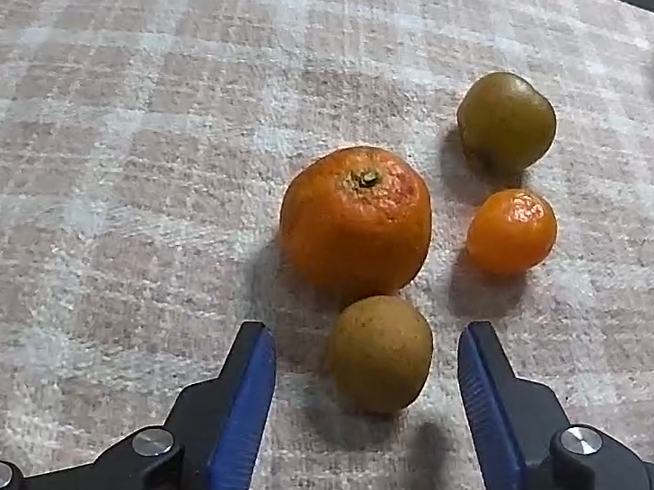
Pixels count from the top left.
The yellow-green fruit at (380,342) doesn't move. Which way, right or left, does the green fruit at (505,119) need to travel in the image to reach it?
Left
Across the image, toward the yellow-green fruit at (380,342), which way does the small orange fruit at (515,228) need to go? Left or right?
Left
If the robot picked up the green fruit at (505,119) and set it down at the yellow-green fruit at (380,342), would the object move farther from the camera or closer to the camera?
Closer
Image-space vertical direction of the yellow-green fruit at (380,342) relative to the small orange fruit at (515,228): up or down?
Down
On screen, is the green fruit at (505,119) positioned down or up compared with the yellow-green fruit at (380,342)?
Up
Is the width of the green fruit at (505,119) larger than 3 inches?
No
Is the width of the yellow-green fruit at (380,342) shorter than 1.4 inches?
Yes
